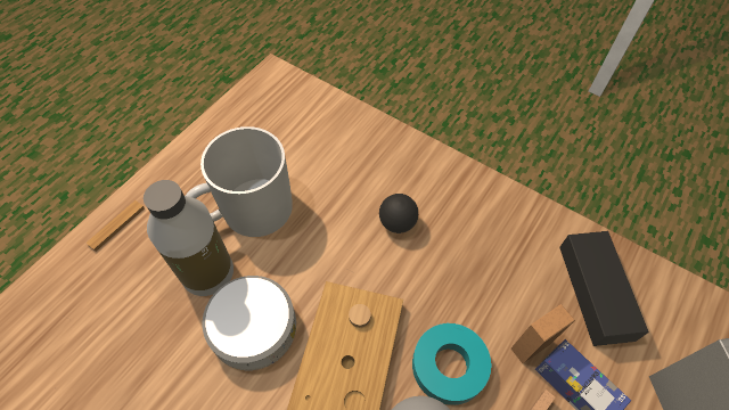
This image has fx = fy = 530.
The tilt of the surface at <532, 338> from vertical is 0 deg.
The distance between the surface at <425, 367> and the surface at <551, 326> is 118 millimetres.
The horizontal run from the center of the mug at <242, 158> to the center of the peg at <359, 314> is 177 millimetres.
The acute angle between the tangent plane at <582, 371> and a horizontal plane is 0 deg.
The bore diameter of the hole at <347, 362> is 13 millimetres.
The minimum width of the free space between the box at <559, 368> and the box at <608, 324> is 30 millimetres.
